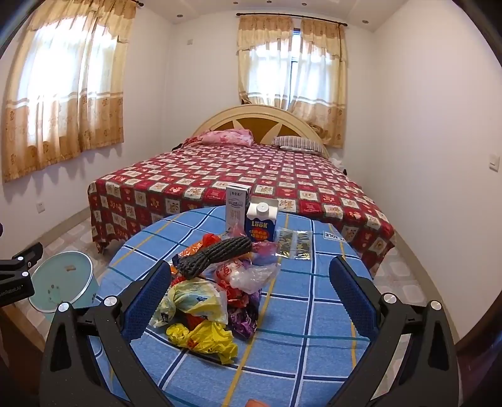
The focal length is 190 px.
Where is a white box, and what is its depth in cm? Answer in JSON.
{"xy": [237, 193], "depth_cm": 46.8}
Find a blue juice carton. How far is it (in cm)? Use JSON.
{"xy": [262, 212], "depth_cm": 45.1}
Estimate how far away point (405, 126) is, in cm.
137.0
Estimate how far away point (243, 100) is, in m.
2.36
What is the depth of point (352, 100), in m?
2.09
